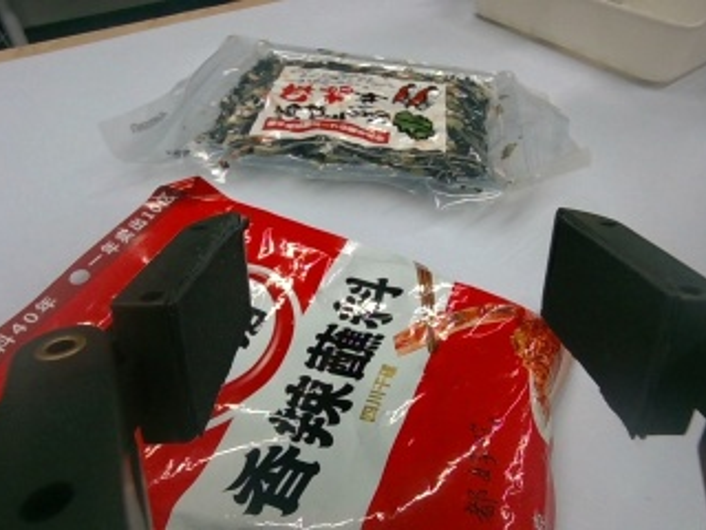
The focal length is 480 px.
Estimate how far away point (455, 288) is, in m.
0.211
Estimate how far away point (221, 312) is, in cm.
9.0
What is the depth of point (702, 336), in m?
0.076
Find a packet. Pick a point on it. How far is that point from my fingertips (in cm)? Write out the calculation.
Where the fingertips would meet: at (389, 244), depth ≈ 10.8 cm
Packet: at (444, 131), depth ≈ 30.1 cm
Forward = object depth - fingertip depth = 30.1 - 10.8 = 19.3 cm
Right of the fingertips ≈ 4.3 cm
Down from the fingertips ≈ -8.0 cm
Distance = sqrt(forward^2 + right^2 + down^2) = sqrt(19.3^2 + 4.3^2 + (-8.0)^2) = 21.3 cm
